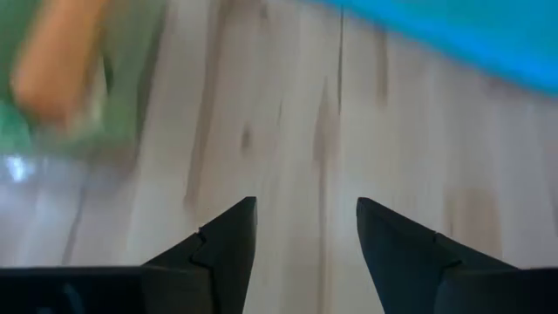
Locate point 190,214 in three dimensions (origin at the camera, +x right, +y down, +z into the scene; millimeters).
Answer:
(-77, 46, 239)

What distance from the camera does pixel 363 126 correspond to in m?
0.255

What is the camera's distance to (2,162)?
0.259 metres

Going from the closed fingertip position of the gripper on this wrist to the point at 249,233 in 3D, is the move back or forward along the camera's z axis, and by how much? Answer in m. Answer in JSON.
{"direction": "back", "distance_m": 0.019}

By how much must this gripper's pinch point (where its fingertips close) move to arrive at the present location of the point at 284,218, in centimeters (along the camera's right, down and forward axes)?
(-0.7, 3.0, 12.6)

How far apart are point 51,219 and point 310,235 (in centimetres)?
22.5

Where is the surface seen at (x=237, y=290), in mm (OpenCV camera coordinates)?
(-12, 37, 79)

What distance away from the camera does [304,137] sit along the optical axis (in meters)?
0.255

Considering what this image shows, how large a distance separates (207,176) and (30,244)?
0.522 feet

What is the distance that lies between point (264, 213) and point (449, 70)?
220mm

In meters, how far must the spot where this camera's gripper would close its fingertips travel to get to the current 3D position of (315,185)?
0.134

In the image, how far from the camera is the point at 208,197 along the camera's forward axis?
0.243 meters

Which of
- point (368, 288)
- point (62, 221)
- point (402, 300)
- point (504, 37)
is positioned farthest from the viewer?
point (504, 37)

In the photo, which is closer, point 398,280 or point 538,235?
point 398,280

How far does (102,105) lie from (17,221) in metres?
0.134

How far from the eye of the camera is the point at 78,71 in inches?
6.94

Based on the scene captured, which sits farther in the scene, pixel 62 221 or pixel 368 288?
pixel 62 221

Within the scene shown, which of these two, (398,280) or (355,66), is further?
(355,66)

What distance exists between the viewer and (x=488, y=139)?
0.812ft

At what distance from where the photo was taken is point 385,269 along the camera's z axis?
0.269 feet

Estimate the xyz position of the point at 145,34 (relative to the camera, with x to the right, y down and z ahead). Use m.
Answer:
(-0.132, -0.121, 0.270)

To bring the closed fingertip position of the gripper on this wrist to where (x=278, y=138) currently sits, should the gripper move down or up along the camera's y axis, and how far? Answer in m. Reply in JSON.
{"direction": "up", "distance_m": 0.038}

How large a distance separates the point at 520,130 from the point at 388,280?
0.838 feet

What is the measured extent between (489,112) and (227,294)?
0.285 metres

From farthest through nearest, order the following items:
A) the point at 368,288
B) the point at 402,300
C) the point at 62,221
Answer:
the point at 62,221
the point at 368,288
the point at 402,300

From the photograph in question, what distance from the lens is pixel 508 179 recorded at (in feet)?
0.778

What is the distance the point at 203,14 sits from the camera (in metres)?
0.298
